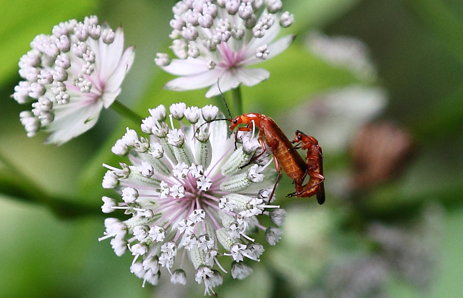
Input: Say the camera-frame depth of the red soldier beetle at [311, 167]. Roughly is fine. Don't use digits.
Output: Three inches
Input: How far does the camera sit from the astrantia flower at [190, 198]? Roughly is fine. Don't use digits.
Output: Three inches
